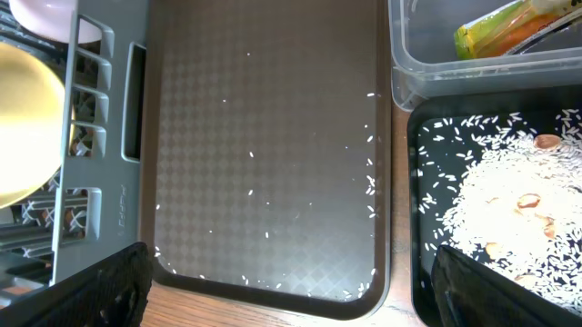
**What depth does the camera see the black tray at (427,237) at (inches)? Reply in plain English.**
The black tray at (427,237) is at a depth of 10 inches.

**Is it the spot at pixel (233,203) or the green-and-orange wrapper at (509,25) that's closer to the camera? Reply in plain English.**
Of the green-and-orange wrapper at (509,25) and the spot at pixel (233,203), the one nearer the lens is the green-and-orange wrapper at (509,25).

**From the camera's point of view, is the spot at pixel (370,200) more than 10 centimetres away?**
yep

